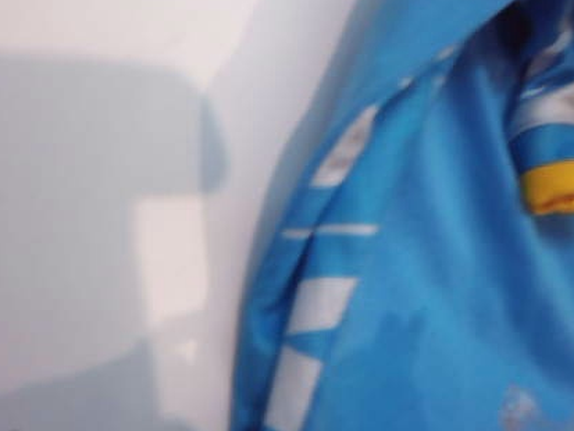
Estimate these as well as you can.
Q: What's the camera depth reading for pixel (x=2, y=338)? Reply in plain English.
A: The z-distance from the camera to pixel (x=2, y=338) is 0.11 metres.
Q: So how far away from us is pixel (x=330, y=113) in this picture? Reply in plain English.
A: Pixel (x=330, y=113) has a depth from the camera of 0.15 metres.
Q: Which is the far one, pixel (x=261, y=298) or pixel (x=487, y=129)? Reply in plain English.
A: Comparing pixel (x=261, y=298) with pixel (x=487, y=129), the object at greater depth is pixel (x=487, y=129).
